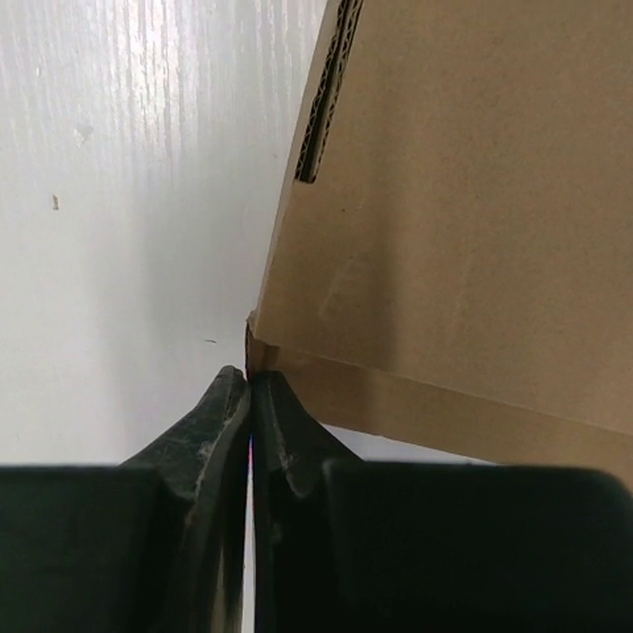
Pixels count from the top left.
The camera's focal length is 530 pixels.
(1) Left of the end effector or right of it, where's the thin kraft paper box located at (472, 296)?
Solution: Right.
